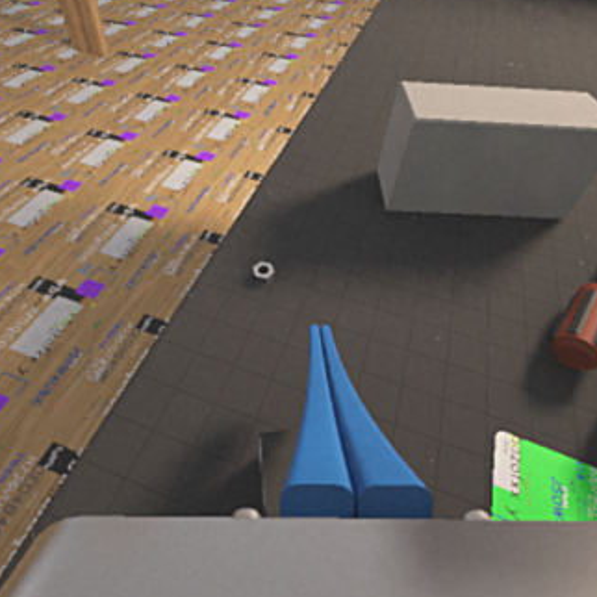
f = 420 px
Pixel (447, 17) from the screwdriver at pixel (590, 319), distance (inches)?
18.3
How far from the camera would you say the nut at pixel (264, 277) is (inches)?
8.4
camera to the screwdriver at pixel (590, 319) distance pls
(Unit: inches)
7.7
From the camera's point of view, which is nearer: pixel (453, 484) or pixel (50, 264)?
pixel (453, 484)
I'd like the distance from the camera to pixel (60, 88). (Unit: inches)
65.2
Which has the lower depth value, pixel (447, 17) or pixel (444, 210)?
pixel (444, 210)
